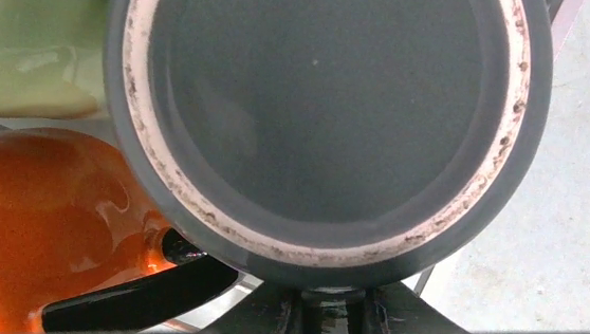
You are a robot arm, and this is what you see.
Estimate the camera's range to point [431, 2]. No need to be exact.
Roughly 9 centimeters.

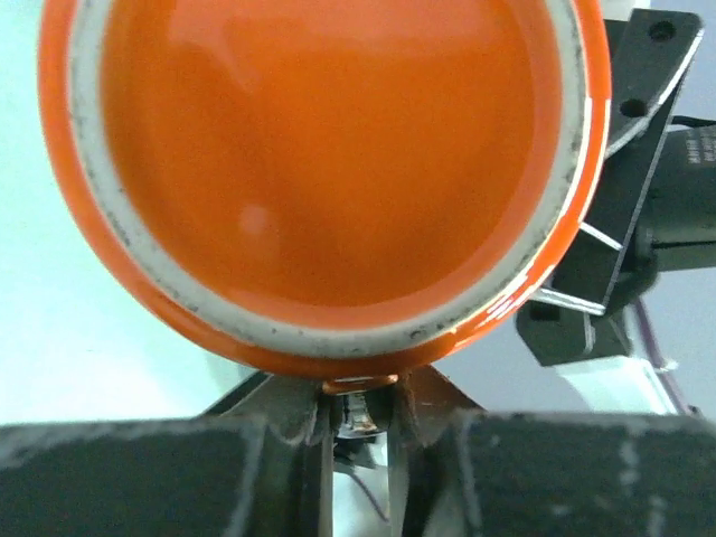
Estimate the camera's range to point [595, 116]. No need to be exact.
Roughly 9 centimeters.

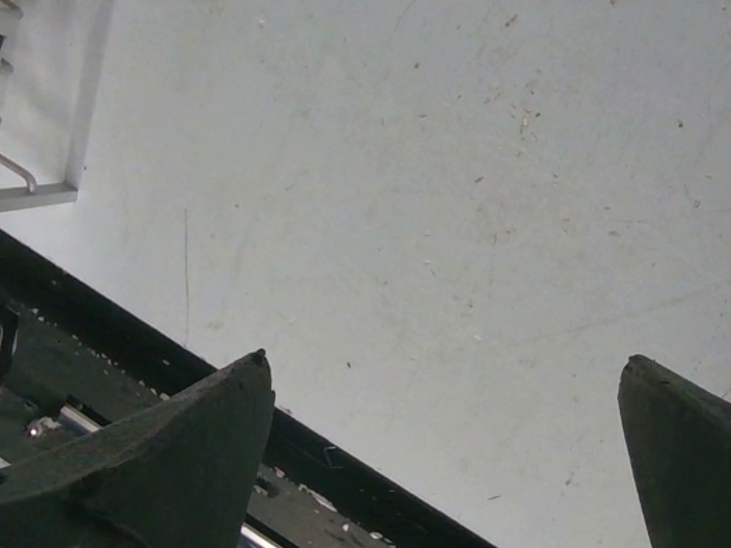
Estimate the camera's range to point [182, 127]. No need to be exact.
Roughly 31 centimeters.

